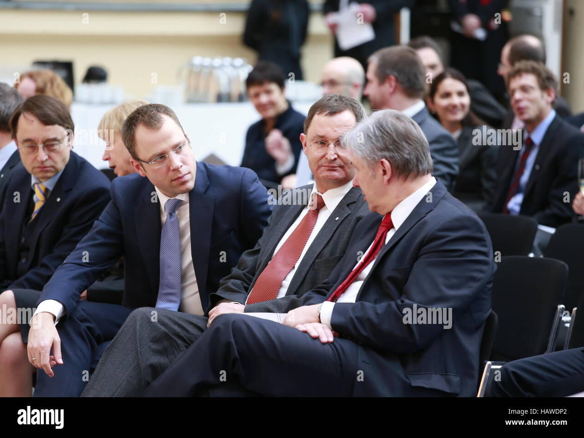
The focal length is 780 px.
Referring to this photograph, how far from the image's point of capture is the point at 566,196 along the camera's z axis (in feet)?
13.0

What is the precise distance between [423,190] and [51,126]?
1.73m

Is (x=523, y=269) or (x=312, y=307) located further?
(x=523, y=269)

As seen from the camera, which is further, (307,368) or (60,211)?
(60,211)

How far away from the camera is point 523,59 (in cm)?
528

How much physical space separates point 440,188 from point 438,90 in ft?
8.23

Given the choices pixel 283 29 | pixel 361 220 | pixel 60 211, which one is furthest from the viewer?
pixel 283 29

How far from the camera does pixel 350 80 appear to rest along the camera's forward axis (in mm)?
5086

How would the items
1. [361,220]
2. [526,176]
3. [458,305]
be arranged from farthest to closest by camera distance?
[526,176]
[361,220]
[458,305]

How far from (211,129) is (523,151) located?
2.27m

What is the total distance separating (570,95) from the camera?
7405 mm

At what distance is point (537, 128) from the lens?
4.32 meters

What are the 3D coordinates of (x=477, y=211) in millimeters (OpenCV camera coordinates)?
(1058, -40, 4453)

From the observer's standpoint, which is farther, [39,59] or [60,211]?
[39,59]

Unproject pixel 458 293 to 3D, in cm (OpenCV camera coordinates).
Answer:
(48, 21, 225)

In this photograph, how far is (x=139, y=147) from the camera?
9.43 ft

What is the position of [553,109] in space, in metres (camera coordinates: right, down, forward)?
(1.55, -0.64, 4.62)

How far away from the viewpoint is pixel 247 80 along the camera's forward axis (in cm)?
518

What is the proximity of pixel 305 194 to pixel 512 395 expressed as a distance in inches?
41.8

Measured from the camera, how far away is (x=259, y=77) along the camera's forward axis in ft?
16.7

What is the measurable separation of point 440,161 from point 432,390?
188 centimetres

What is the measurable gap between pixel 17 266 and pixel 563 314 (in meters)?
2.29

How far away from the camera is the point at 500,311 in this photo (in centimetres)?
292
